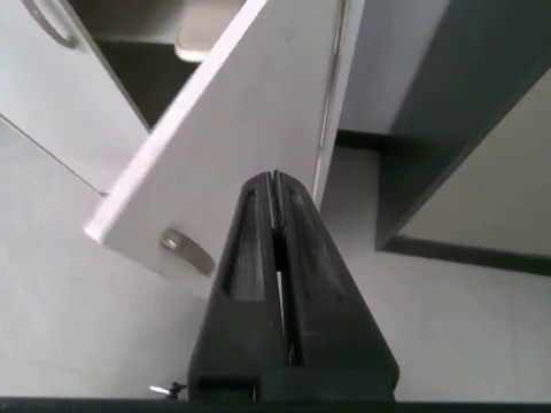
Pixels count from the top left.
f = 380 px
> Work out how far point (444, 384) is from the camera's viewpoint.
0.935 metres
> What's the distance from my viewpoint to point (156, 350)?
0.988 metres
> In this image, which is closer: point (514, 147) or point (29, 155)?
Point (514, 147)
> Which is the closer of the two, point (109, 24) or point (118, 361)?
Point (109, 24)
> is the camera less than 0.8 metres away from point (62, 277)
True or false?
False
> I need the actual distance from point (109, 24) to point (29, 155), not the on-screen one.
0.879 metres
